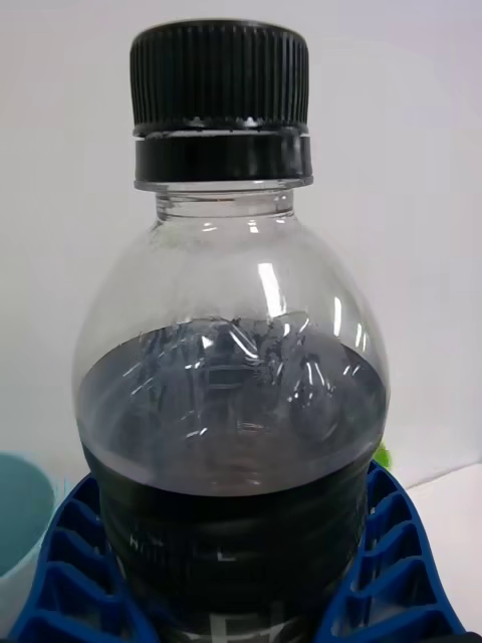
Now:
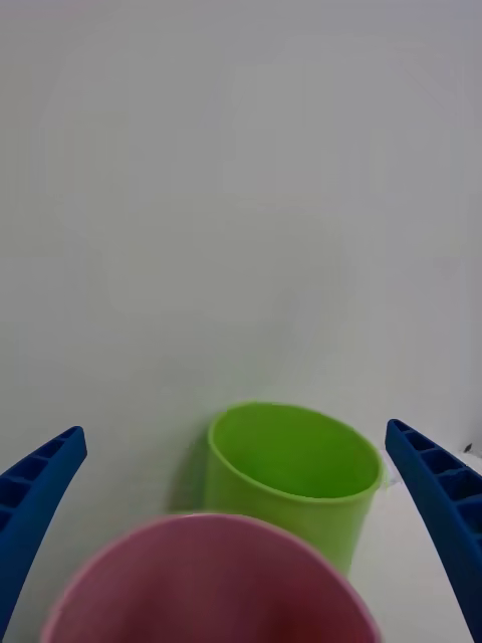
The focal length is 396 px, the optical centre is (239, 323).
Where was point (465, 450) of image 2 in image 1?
out of view
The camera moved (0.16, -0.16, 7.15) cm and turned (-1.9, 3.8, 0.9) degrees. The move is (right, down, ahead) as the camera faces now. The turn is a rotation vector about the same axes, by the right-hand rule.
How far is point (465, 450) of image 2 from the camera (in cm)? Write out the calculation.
Match in image 1: out of view, so can't triangulate
Estimated depth ~ 84.0 cm
